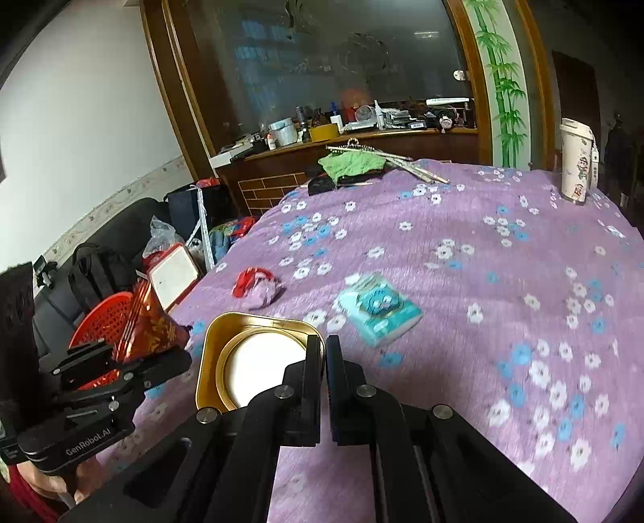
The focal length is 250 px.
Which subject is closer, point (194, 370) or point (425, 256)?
point (194, 370)

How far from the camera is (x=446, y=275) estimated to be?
25.8 cm

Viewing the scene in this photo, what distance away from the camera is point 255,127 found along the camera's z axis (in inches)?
42.95

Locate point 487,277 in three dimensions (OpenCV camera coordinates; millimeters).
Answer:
(197, 0, 238)

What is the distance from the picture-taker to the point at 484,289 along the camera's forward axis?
227 mm

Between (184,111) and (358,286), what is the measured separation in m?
1.55

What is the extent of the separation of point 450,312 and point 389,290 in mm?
68

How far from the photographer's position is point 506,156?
0.66 meters

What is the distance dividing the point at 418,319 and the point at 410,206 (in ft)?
0.78

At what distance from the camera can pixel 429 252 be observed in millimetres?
299

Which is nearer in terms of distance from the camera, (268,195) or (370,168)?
(370,168)

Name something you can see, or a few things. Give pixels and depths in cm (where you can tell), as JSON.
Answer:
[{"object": "gold tray", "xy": [256, 354], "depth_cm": 12.8}, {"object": "teal packet", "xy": [379, 308], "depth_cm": 22.2}, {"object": "red mesh basket", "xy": [102, 321]}]

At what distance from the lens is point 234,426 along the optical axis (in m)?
0.07

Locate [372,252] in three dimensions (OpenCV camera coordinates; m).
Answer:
(0.075, -0.034, 0.327)

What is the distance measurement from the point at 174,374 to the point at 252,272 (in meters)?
0.18

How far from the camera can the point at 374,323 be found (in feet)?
0.70

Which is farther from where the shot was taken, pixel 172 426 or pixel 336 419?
pixel 172 426

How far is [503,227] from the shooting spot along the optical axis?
11.78 inches
